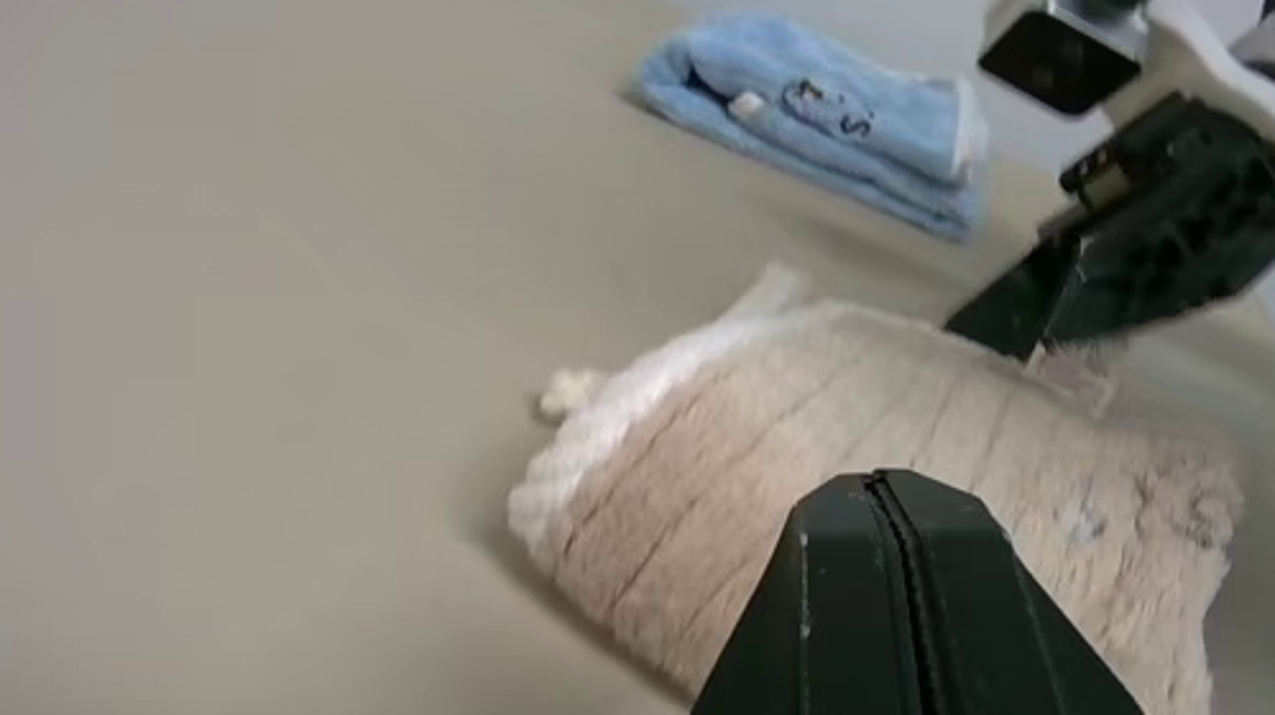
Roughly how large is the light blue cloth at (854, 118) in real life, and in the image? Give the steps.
True span ≈ 14.9 cm
Edge pixels: (667, 40), (986, 173)
Span in the image = √((986 − 667)² + (173 − 40)²) = 346 px
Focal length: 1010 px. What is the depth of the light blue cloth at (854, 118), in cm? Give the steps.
Distance = focal length × true span ÷ span in the image = 1010 × 14.9 ÷ 346 = 43.5 cm
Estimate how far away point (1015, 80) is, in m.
0.300
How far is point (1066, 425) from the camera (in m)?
0.215
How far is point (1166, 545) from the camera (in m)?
0.193
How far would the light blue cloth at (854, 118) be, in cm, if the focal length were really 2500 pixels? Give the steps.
Distance = focal length × true span ÷ span in the image = 2500 × 14.9 ÷ 346 = 107.7 cm
